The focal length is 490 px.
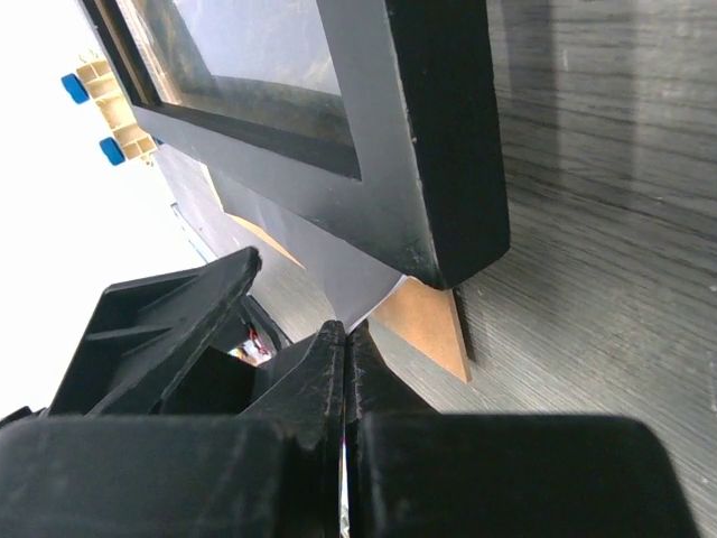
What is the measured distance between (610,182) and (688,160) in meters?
0.015

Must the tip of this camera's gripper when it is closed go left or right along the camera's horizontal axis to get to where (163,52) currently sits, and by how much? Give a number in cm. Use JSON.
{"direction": "left", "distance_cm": 11.7}

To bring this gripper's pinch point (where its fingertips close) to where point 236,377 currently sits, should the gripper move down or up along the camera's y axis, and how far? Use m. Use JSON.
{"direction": "down", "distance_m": 0.035}

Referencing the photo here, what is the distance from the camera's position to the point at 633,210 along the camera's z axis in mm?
89

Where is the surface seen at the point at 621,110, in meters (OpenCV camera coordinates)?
(0.044, -0.027, 0.081)

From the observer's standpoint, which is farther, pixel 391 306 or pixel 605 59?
pixel 391 306

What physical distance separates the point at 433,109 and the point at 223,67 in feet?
0.579

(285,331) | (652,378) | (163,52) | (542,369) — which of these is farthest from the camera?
(285,331)

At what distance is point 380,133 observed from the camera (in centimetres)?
9.0

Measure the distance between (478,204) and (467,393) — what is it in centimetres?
11.6

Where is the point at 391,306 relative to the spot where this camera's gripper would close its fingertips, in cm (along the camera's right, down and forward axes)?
(1.8, -0.4, 5.4)

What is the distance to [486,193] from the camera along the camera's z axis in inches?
3.82

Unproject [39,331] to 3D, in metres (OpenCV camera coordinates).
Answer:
(-0.526, 0.103, 0.788)

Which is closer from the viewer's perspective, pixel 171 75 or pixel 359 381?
pixel 359 381

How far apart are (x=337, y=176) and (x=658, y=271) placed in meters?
0.070

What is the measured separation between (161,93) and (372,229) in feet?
0.952

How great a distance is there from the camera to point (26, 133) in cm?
66.6

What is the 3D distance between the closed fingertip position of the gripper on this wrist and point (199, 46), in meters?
0.177

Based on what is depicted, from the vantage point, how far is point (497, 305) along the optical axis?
0.469 feet

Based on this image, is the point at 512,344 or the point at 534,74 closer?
the point at 534,74

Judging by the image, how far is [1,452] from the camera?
0.033m

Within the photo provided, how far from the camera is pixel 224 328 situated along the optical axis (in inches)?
23.20

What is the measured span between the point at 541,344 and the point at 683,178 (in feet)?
0.218

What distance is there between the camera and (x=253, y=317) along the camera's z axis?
568 mm

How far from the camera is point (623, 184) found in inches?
3.47

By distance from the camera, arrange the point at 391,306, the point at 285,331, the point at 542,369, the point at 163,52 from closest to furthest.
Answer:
the point at 542,369, the point at 391,306, the point at 163,52, the point at 285,331

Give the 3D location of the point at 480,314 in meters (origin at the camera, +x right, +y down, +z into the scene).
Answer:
(0.038, 0.014, 0.154)
